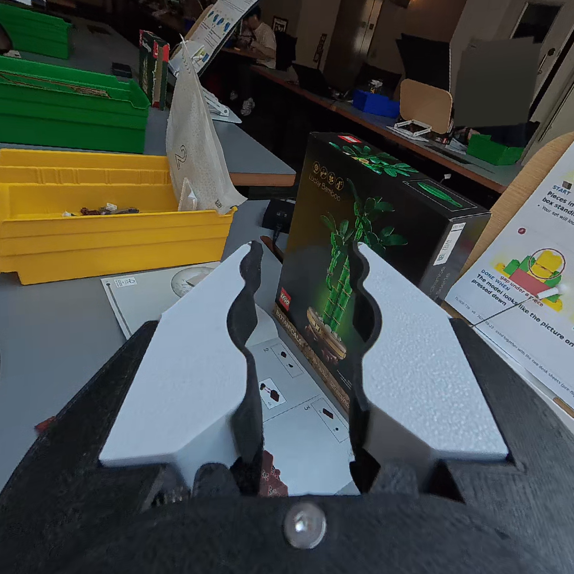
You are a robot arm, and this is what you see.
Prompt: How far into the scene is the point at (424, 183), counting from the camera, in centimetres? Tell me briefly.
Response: The camera depth at the point at (424, 183) is 30.7 cm.

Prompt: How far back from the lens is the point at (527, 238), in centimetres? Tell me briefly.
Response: The point at (527, 238) is at a depth of 34.1 cm.

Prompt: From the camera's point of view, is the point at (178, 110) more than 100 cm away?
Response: No

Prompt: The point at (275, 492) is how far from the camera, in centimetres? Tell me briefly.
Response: The depth of the point at (275, 492) is 33.6 cm.

